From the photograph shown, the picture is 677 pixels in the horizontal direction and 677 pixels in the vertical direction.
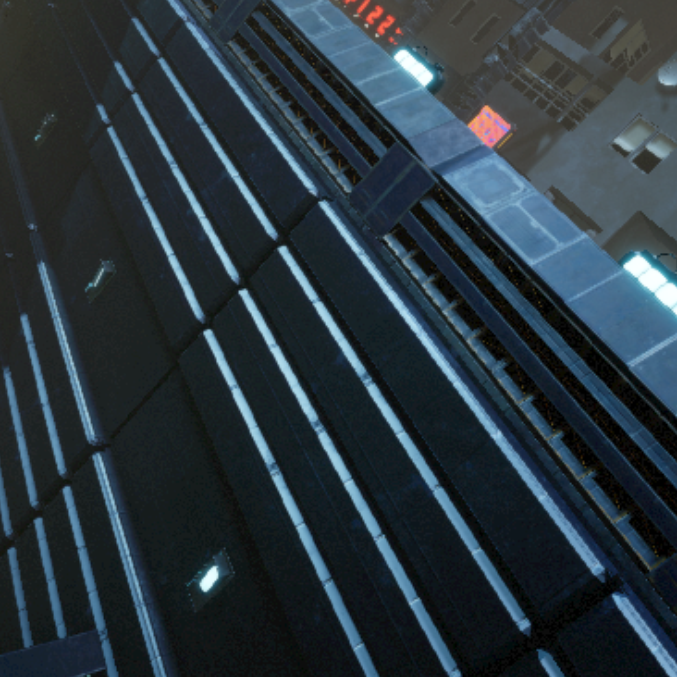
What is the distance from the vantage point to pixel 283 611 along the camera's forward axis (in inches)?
319

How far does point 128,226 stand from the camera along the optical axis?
1132 cm

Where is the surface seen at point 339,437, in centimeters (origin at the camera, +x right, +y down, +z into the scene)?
(3, 120, 774)

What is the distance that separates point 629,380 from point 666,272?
2177mm

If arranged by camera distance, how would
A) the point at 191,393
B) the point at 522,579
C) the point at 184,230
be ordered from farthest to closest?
the point at 184,230
the point at 191,393
the point at 522,579

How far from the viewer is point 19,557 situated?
11.5 metres

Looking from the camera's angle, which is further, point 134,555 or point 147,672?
point 134,555

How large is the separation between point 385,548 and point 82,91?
1217 centimetres

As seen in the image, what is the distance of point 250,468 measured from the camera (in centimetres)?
853

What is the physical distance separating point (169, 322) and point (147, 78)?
218 inches

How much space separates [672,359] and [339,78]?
258 inches

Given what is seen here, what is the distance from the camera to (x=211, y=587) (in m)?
8.70

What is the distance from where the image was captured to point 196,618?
898 cm

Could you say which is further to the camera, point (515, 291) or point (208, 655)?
point (208, 655)

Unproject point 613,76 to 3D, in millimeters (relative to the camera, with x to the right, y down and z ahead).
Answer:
(9255, -8823, 18588)

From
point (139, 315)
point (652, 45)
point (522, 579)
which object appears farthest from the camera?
point (652, 45)

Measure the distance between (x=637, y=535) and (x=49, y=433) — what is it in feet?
33.1

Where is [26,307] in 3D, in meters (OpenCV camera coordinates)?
(-6.82, -0.76, 13.31)

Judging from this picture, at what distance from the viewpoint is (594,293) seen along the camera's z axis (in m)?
6.79

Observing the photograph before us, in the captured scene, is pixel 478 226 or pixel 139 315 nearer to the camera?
pixel 478 226

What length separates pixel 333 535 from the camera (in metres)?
7.57

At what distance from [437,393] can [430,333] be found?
0.80 meters

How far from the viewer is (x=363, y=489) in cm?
764
